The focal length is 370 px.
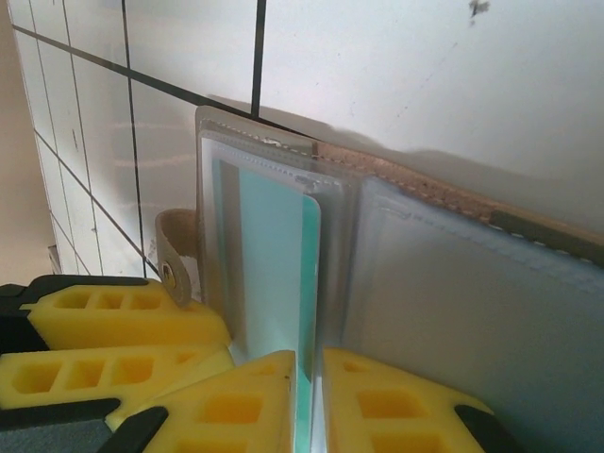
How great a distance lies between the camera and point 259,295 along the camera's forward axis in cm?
11.2

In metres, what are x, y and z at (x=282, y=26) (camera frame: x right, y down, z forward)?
(-0.005, -0.051, 0.093)

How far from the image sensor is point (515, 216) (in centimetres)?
6.2

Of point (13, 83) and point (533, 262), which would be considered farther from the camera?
point (13, 83)

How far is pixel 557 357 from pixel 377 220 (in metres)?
0.039

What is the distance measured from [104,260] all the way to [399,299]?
283 mm

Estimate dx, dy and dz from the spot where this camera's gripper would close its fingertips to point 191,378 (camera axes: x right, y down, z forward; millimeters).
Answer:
(-33, 7, 11)

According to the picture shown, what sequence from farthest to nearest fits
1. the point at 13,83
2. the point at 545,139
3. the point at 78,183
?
the point at 13,83, the point at 78,183, the point at 545,139

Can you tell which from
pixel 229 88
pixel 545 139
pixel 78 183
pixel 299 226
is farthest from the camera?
pixel 78 183

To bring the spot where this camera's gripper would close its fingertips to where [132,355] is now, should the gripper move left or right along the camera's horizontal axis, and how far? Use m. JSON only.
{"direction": "left", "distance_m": 0.051}

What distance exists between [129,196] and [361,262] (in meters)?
0.173

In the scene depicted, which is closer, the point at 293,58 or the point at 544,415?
the point at 544,415

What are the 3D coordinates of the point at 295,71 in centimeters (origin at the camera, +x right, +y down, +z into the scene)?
(-0.1, -4.0, 9.3)

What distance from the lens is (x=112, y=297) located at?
0.135 meters

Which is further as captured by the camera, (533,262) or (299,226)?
(299,226)

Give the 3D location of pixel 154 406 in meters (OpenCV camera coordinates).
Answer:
(-0.026, 0.031, 0.065)

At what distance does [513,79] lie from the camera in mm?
58

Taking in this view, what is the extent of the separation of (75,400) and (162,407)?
4.3 cm

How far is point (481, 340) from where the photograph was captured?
6.9 cm

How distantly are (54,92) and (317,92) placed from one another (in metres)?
0.299

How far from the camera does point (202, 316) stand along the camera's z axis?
130mm

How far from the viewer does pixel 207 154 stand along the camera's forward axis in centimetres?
11.8

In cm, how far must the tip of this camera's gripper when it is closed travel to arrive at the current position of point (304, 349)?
0.7

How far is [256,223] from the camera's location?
10.4 centimetres

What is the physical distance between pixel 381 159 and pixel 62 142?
0.326 metres

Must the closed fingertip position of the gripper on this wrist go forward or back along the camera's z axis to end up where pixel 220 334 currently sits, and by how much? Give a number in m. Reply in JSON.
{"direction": "forward", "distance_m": 0.039}

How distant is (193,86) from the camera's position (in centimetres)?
13.2
